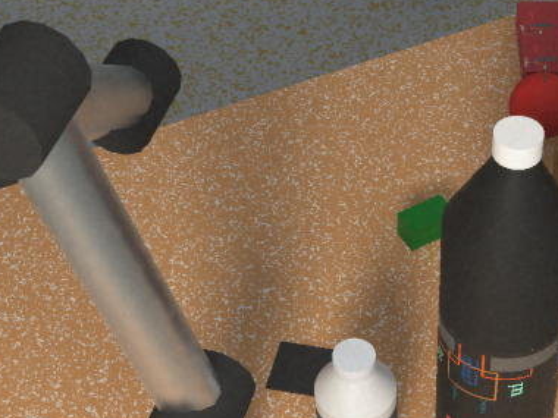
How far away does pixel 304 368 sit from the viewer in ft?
3.404

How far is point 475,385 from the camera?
2.878 ft

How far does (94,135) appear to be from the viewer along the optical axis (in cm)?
93.5

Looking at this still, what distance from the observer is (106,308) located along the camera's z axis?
771 millimetres
